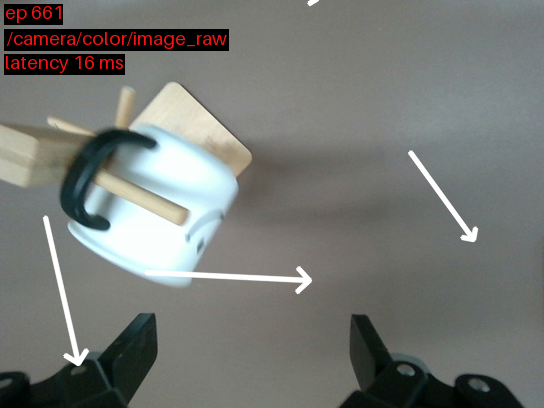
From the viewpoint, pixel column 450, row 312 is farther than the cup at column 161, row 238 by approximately 331 millimeters.
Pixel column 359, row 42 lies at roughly 476 millimeters from the camera.
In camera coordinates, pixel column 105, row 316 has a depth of 519 millimeters.
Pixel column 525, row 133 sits 502 millimeters from the camera.
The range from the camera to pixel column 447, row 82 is 488 millimeters.
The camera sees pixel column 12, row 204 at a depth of 490 millimeters.
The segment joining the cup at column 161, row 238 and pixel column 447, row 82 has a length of 479 millimeters.
